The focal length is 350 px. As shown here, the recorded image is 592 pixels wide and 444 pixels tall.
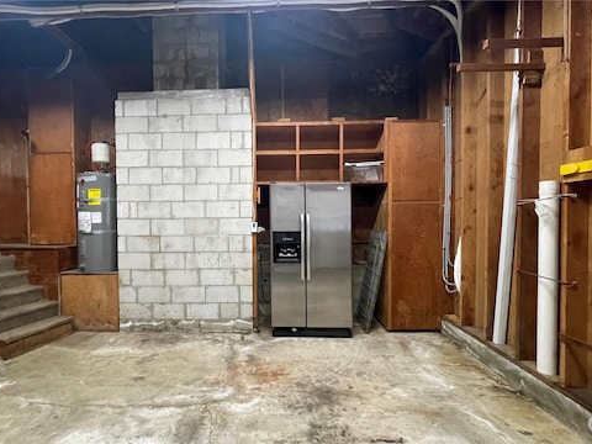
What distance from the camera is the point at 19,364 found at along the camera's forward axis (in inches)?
120

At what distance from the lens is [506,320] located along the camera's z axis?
10.0ft

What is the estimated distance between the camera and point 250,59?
3.87 metres

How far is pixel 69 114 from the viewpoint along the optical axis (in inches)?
179

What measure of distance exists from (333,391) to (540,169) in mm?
2275

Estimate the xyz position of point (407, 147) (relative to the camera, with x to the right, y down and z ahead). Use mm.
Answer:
(1244, -839, 3995)

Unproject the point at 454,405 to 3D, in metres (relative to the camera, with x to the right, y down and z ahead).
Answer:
(1.09, 1.27, 2.47)

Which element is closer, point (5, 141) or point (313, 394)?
point (313, 394)

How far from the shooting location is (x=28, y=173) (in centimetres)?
474

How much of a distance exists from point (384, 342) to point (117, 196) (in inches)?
134

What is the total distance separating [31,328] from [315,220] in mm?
3204

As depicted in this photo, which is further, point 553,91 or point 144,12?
point 144,12

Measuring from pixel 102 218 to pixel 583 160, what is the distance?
14.5 ft

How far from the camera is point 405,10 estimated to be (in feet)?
13.2

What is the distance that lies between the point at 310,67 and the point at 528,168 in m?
3.21

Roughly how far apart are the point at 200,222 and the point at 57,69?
118 inches

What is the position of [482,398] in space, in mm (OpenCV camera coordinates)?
(1324, 1262, 2564)

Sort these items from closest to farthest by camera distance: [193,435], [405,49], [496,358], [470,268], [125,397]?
[193,435]
[125,397]
[496,358]
[470,268]
[405,49]

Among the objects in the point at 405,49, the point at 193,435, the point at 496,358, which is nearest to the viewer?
the point at 193,435

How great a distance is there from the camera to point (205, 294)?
13.1 ft

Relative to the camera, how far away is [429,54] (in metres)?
4.48

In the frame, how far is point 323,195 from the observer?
388 centimetres

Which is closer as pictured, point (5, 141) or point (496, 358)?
point (496, 358)
